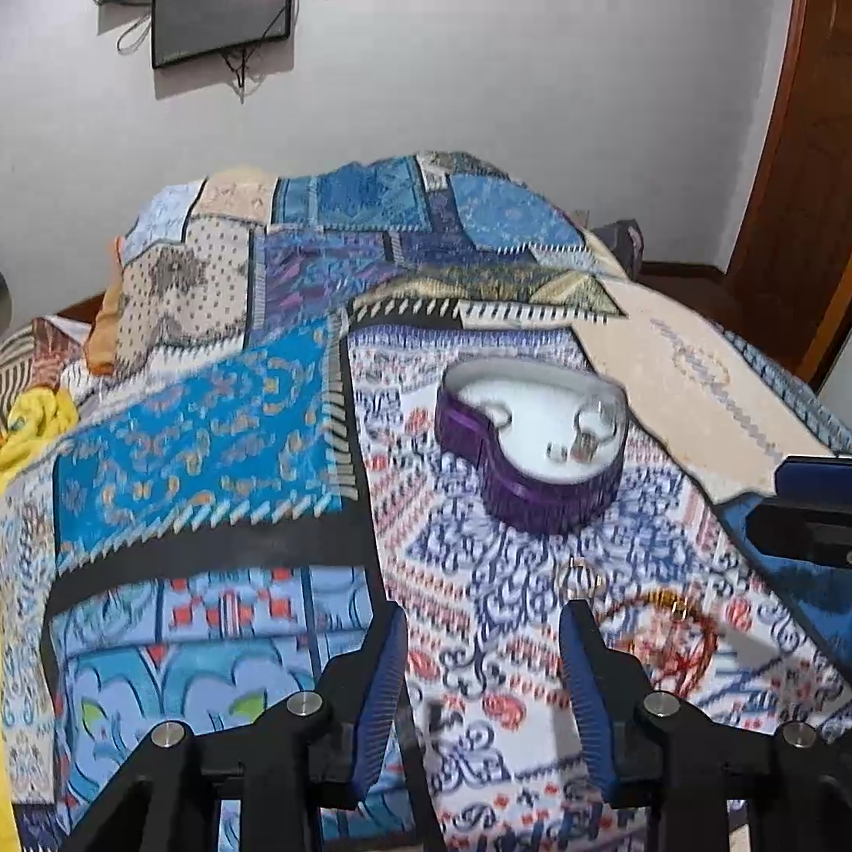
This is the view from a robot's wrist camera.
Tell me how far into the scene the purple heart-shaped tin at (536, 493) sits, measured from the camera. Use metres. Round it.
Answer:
The depth is 0.20m.
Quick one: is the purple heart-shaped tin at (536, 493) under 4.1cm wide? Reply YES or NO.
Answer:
NO
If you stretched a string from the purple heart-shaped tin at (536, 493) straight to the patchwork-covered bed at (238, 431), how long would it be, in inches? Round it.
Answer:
It's about 7in.
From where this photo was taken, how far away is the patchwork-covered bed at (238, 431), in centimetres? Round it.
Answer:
Maybe 26cm.
